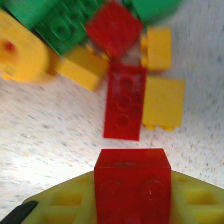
Edge to edge, how wide is the yellow brick at <163, 102> (mm)? No need to be exact. Say it as you would aloud. Answer: thirty-two millimetres
Give me the range from the camera to the red lego at <132, 184>. I need it in mm. No need to be exact. Say it as you would aloud. Answer: seventy-four millimetres
What distance is the yellow brick at <163, 102> from the camera at (mm)? No need to be exact. Say it as you would aloud. Answer: one hundred forty-seven millimetres
